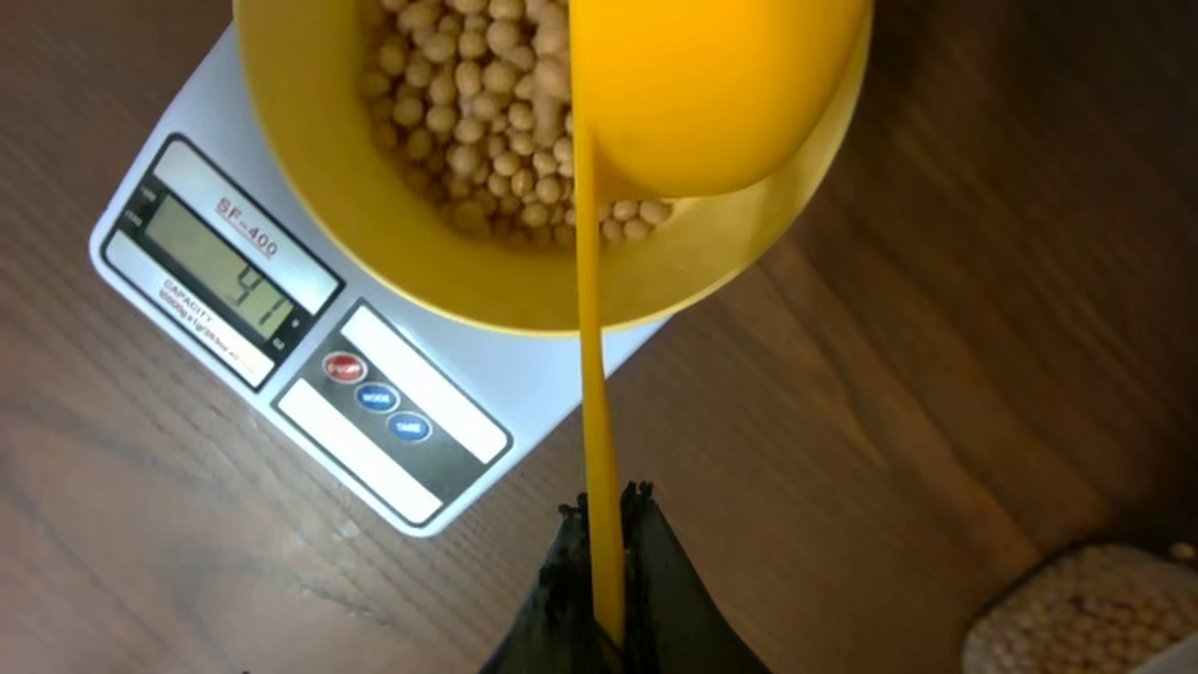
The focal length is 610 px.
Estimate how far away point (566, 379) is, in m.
0.19
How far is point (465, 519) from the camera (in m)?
0.23
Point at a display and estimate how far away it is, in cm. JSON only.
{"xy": [189, 242], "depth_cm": 19.1}
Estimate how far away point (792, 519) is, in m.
0.23
